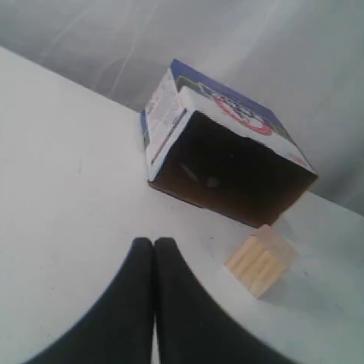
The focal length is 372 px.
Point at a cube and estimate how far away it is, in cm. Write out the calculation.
Location: (261, 263)
Endpoints: (239, 281), (282, 239)
Size in the image = √((282 - 239)² + (281 - 239)²) = 60 px
Physical size ≈ 8.3 cm
Depth = focal length · physical size / size in the image = 372 · 8.3 / 60 = 51.5 cm
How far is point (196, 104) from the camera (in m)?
0.516
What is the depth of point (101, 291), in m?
0.357
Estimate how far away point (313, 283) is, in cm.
59.2
